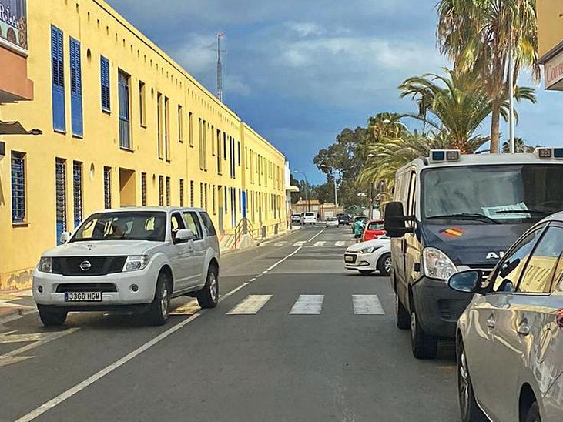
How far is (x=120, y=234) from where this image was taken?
43.0 feet

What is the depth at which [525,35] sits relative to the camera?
26278mm

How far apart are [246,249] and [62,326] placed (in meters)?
36.8

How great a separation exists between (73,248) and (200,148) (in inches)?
1299

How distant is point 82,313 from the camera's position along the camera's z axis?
14.1 metres

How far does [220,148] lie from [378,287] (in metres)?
34.4

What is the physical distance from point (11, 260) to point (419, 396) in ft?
45.6

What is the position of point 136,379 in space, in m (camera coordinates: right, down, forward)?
(-1.44, 1.68, 8.17)

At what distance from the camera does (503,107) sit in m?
32.6

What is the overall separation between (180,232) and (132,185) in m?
17.5

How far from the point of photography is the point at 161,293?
12.2 metres

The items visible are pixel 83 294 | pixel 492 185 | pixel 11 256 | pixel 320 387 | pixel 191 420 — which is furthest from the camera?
pixel 11 256

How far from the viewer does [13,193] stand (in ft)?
63.7

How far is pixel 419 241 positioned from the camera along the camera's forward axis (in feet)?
29.0

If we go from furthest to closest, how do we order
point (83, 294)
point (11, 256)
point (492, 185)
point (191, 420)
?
1. point (11, 256)
2. point (83, 294)
3. point (492, 185)
4. point (191, 420)

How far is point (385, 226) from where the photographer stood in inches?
393

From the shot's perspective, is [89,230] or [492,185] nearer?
[492,185]

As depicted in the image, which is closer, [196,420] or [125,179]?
[196,420]

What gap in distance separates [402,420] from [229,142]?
5068cm

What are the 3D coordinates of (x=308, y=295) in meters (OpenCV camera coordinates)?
(0.54, 1.72, 16.92)

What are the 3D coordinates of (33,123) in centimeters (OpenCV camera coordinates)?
(-615, -217, 2019)

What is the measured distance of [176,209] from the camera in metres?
14.0

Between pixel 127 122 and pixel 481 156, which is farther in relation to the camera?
pixel 127 122
